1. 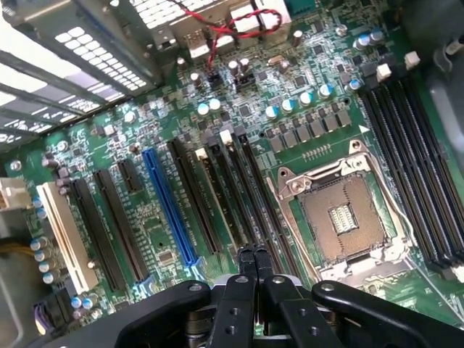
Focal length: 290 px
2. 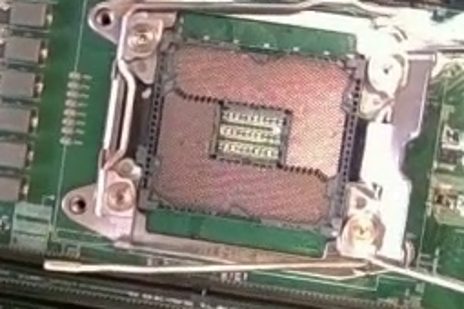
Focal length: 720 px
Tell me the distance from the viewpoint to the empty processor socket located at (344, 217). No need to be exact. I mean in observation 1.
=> Approximately 21 centimeters.
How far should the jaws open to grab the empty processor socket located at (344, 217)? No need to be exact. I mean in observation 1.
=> My estimate is 5 centimeters.
